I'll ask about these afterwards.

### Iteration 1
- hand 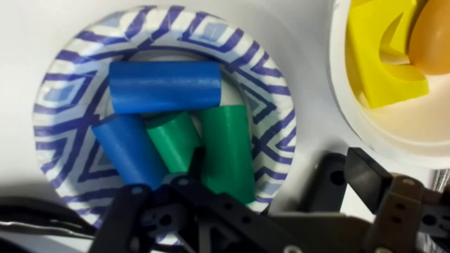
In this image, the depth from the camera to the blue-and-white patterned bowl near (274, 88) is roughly 145 mm.

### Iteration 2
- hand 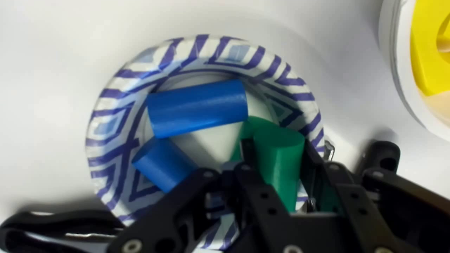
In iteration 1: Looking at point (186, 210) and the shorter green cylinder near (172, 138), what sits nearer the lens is point (186, 210).
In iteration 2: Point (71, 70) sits 174 mm from the camera.
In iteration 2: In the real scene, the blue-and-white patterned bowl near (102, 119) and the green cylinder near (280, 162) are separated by 103 mm, point to point.
